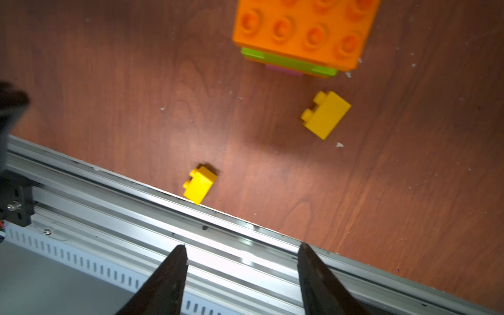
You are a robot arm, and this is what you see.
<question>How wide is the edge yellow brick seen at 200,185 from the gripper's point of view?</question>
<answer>Maybe 0.022 meters.</answer>
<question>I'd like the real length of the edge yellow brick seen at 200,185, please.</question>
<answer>Looks like 0.036 meters.</answer>
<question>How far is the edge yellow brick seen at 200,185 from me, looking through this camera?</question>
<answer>Its depth is about 0.179 meters.</answer>
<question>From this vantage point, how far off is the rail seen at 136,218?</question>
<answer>Its depth is about 0.215 meters.</answer>
